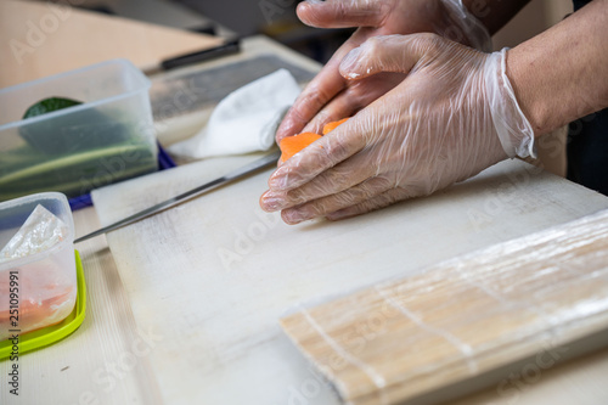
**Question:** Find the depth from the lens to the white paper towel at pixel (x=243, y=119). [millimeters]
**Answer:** Close to 755 mm.

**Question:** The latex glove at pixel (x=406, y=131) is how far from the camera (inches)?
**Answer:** Roughly 24.3 in.

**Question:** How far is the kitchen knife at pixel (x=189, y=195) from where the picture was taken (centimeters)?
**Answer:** It's 69.0 cm away.

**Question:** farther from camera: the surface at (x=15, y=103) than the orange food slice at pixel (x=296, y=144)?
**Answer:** Yes.

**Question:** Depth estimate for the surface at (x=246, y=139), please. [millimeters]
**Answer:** Roughly 742 mm.

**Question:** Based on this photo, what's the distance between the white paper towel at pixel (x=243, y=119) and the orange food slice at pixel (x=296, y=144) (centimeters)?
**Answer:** It's about 11.9 cm.

